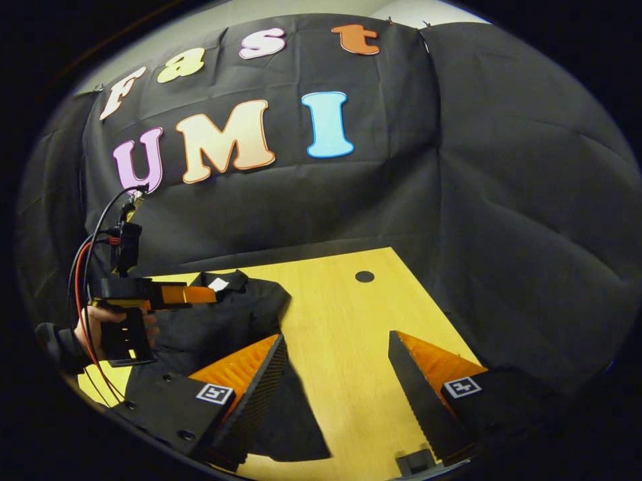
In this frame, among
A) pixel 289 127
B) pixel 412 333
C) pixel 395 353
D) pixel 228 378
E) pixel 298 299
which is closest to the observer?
pixel 228 378

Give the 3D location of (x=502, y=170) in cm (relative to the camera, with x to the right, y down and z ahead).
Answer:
(59.9, -29.0, 52.0)

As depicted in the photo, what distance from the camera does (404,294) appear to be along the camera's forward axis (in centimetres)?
50.9

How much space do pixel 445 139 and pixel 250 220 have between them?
88.6 centimetres

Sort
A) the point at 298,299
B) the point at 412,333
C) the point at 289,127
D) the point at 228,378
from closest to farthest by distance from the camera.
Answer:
the point at 228,378 → the point at 412,333 → the point at 298,299 → the point at 289,127

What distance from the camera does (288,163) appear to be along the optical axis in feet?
2.446

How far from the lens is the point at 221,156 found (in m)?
0.696

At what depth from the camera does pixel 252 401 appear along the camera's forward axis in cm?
6.8

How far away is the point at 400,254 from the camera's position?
0.996 m

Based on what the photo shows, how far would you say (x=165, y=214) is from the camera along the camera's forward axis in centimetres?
74.9

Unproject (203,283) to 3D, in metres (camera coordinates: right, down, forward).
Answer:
(-0.375, 0.146, 0.620)

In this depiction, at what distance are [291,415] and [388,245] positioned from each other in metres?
0.859

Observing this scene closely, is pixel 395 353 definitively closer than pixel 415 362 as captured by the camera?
No

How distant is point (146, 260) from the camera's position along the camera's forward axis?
0.805 meters

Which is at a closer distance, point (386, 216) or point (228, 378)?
point (228, 378)

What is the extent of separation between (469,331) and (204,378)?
1.170 metres

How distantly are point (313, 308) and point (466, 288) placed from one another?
2.563 feet

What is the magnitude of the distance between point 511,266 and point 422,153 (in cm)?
61.0

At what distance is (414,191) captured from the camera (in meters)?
0.858

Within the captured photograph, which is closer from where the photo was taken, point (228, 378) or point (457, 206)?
point (228, 378)

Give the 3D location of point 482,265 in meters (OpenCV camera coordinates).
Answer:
(0.666, 0.099, 0.731)

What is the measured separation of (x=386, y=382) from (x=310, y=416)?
0.474 feet

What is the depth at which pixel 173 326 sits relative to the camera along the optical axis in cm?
41.3
